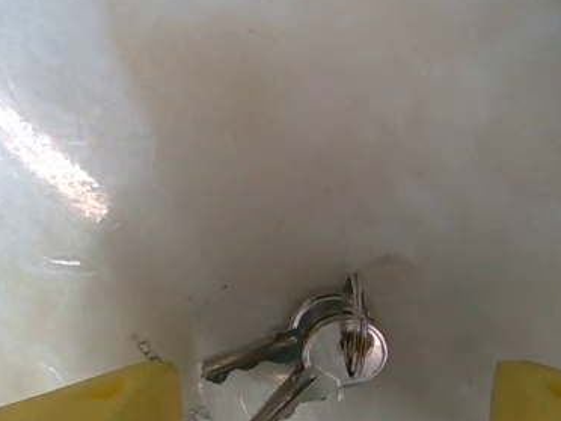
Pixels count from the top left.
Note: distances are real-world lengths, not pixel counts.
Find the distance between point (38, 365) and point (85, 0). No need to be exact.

61 millimeters

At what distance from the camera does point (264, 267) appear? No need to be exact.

99 millimeters

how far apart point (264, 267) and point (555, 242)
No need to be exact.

48 millimeters

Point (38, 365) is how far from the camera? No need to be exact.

106 millimeters

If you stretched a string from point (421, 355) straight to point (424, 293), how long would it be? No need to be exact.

12 millimeters

